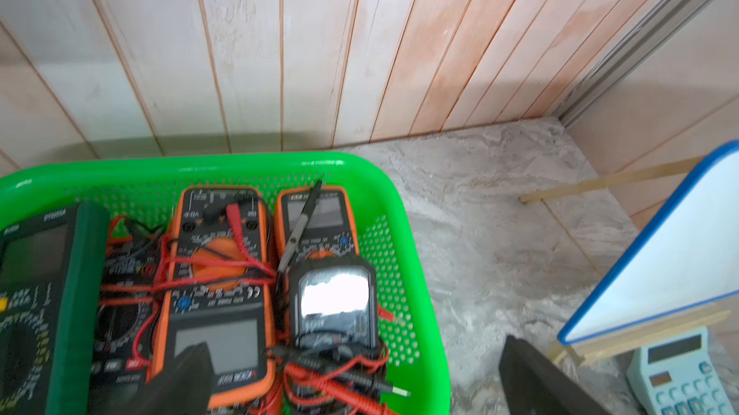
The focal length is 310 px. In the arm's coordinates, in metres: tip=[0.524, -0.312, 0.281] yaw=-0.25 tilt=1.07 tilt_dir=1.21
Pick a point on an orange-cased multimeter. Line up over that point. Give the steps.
Orange-cased multimeter: at (218, 279)
Spot straight below the gripper: (314, 378)
Offset right in the picture ≈ -0.079 m
Offset up in the picture ≈ 0.062 m
Picture right, in the arm's axes = (cos(yaw), sin(yaw)) = (cos(-0.25), sin(-0.25)) = (0.969, -0.247)
Picture up, in the arm's axes = (-sin(yaw), cos(yaw)) = (0.247, 0.969)
Move = offset right · picture right + offset up · picture up = -0.079 · (0.969, -0.247) + 0.062 · (0.247, 0.969) = (-0.061, 0.080) m
Goal = tip + move = (0.524, -0.312) + (-0.061, 0.080) = (0.463, -0.232) m
Length of the move = √((-0.061)² + 0.080²) = 0.101 m
Already lined up (within 0.02 m)? 0.101 ≥ 0.02, so no
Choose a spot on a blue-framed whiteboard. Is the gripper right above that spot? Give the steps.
Blue-framed whiteboard: at (696, 240)
Spot straight below the gripper: (314, 378)
Offset right in the picture ≈ 0.285 m
Offset up in the picture ≈ 0.085 m
Picture right, in the arm's axes = (cos(yaw), sin(yaw)) = (cos(-0.25), sin(-0.25)) = (0.969, -0.247)
Picture up, in the arm's axes = (-sin(yaw), cos(yaw)) = (0.247, 0.969)
Move = offset right · picture right + offset up · picture up = 0.285 · (0.969, -0.247) + 0.085 · (0.247, 0.969) = (0.297, 0.012) m
Goal = tip + move = (0.524, -0.312) + (0.297, 0.012) = (0.821, -0.300) m
Length of the move = √(0.297² + 0.012²) = 0.297 m
Lined up (within 0.02 m)? 0.297 ≥ 0.02, so no
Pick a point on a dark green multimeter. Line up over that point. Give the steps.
Dark green multimeter: at (32, 302)
Spot straight below the gripper: (314, 378)
Offset right in the picture ≈ -0.202 m
Offset up in the picture ≈ 0.042 m
Picture right, in the arm's axes = (cos(yaw), sin(yaw)) = (cos(-0.25), sin(-0.25)) = (0.969, -0.247)
Picture up, in the arm's axes = (-sin(yaw), cos(yaw)) = (0.247, 0.969)
Move = offset right · picture right + offset up · picture up = -0.202 · (0.969, -0.247) + 0.042 · (0.247, 0.969) = (-0.185, 0.091) m
Goal = tip + move = (0.524, -0.312) + (-0.185, 0.091) = (0.339, -0.221) m
Length of the move = √((-0.185)² + 0.091²) = 0.206 m
Already lined up (within 0.02 m)? 0.206 ≥ 0.02, so no
